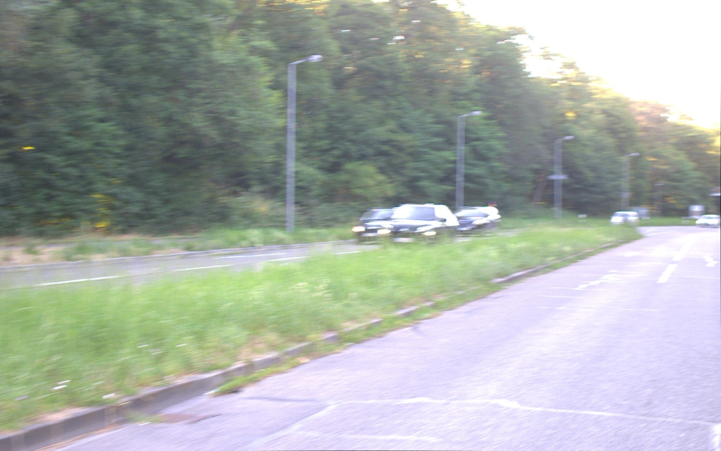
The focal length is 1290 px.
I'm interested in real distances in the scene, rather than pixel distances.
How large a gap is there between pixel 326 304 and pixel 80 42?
1054 inches

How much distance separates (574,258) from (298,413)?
2656cm

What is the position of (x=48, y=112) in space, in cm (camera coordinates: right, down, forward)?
(-941, -326, 3914)

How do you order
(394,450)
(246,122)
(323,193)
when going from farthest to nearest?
(323,193) → (246,122) → (394,450)

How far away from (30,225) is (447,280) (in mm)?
21192

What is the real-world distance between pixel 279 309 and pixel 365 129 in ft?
214

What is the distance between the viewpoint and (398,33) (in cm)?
7916

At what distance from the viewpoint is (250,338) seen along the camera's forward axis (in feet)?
40.4

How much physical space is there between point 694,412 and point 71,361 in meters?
4.85

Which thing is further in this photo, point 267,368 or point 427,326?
point 427,326

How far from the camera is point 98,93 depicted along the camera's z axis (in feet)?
130

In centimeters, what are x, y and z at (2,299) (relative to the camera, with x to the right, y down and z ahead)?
(-307, 67, 1111)

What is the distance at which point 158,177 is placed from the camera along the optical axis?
155 ft

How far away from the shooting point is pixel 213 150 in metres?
48.6

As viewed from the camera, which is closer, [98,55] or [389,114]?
[98,55]

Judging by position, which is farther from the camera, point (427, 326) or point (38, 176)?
point (38, 176)

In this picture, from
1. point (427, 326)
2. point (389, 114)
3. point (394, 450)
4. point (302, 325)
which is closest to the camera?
point (394, 450)

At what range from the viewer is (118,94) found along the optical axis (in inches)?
1680

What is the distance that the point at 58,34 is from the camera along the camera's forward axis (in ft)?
129

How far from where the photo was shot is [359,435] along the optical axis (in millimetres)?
8937

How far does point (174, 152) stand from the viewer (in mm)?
46855

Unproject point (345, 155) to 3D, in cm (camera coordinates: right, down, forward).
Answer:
(-74, -376, 7397)

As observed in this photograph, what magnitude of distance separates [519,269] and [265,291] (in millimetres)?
12852
